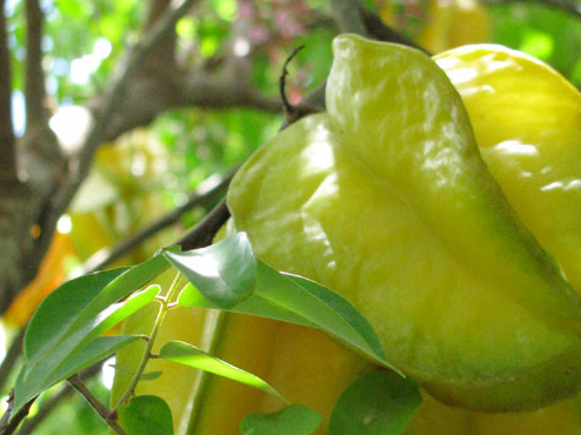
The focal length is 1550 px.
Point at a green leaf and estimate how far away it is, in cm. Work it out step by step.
Location: (300, 308)
Endpoints: (185, 273), (373, 329)
Apparent size = sqrt((373 - 185)^2 + (329 - 273)^2) = 196 px
Real size ≈ 4.3 cm
Depth = focal length * real size / apparent size = 1550 * 4.3 / 196 = 34.0 cm
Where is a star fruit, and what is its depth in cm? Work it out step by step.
Location: (422, 233)
Endpoints: (313, 116), (571, 392)
Apparent size = sqrt((571 - 313)^2 + (392 - 116)^2) = 378 px
Real size ≈ 9.5 cm
Depth = focal length * real size / apparent size = 1550 * 9.5 / 378 = 39.0 cm
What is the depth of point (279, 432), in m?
0.365
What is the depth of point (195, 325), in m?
0.412
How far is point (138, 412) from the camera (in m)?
0.365
